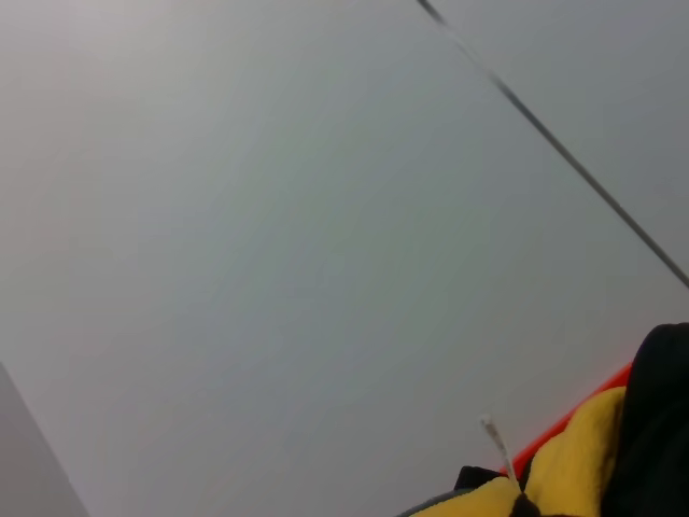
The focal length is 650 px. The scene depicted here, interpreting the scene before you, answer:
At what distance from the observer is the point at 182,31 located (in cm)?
50.9

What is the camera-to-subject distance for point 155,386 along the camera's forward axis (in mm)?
492

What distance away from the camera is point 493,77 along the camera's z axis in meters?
0.443

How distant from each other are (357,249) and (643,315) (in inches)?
7.29

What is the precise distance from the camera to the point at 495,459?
1.382ft

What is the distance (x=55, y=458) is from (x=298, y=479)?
0.199 m

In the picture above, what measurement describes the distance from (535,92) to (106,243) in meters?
0.335

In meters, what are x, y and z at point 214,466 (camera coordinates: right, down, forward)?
(-0.088, 0.148, 0.474)

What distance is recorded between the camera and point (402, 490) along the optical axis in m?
0.436

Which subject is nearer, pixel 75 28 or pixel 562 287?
pixel 562 287

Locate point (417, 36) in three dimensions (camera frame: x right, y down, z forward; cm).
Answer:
(5.6, -15.8, 46.2)

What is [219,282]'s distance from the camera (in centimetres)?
48.5

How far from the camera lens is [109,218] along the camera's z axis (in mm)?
514

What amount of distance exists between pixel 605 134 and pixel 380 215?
0.153 meters

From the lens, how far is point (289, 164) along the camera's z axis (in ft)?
1.567

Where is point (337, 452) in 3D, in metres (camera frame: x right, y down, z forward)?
(0.000, 0.131, 0.450)

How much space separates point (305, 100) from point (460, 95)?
11.1cm

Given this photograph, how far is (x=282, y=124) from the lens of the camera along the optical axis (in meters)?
0.482

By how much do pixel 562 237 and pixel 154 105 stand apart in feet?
1.040
